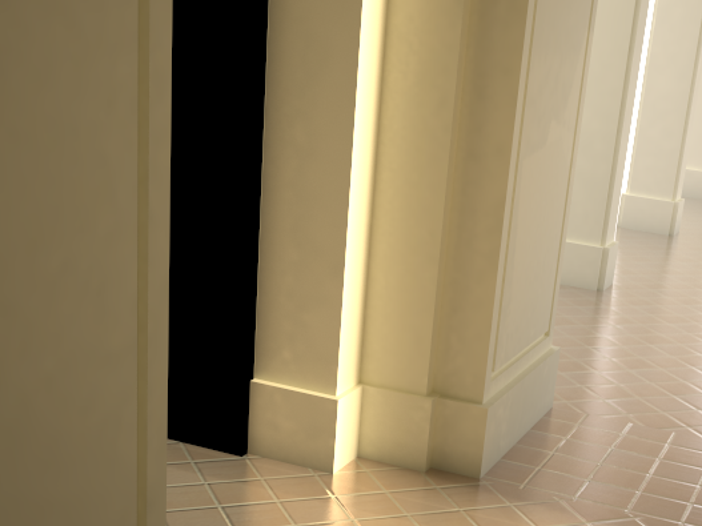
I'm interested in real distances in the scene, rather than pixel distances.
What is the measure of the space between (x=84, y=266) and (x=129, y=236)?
20 cm

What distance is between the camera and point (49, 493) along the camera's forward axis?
2.99m

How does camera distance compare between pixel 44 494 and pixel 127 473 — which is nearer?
pixel 44 494

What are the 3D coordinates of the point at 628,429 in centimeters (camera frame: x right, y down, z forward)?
(180, 107, 740)

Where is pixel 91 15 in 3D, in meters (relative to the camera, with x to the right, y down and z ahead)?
(-0.59, -0.56, 2.92)

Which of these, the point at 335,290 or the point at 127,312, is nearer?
the point at 127,312

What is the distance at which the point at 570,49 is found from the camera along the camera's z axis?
681 centimetres

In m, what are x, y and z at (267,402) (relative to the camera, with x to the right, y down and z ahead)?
(-0.46, 0.77, 6.45)

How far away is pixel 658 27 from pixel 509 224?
9.01 metres

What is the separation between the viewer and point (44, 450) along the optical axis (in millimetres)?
2953

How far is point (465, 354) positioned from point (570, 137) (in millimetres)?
1625

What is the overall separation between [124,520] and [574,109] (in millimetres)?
4593

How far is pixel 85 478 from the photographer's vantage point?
312cm

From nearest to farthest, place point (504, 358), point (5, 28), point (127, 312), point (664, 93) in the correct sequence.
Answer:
point (5, 28)
point (127, 312)
point (504, 358)
point (664, 93)

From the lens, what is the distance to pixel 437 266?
20.6 ft

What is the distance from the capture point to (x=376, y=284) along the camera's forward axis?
6435 millimetres

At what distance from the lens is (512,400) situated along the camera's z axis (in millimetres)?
6756

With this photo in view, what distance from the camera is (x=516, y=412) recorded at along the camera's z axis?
22.6 feet

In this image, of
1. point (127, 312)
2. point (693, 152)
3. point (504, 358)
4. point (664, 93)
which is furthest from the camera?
point (693, 152)

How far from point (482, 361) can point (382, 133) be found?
4.31 feet

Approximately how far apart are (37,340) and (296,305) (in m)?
3.48

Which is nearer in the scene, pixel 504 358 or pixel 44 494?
pixel 44 494

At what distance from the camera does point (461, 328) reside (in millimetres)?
6368
